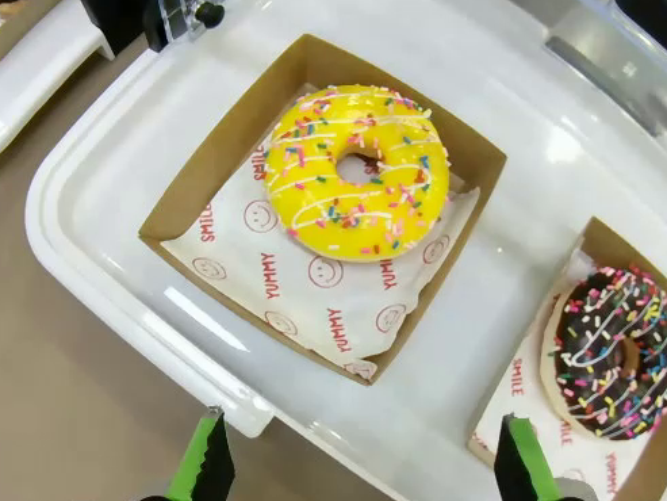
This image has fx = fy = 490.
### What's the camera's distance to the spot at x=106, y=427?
226 millimetres.

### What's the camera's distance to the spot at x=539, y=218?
271 millimetres.

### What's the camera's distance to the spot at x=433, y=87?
286 millimetres.

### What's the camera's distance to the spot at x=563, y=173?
281 millimetres.

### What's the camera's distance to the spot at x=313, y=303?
246 millimetres.

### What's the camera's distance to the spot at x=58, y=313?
238 millimetres.

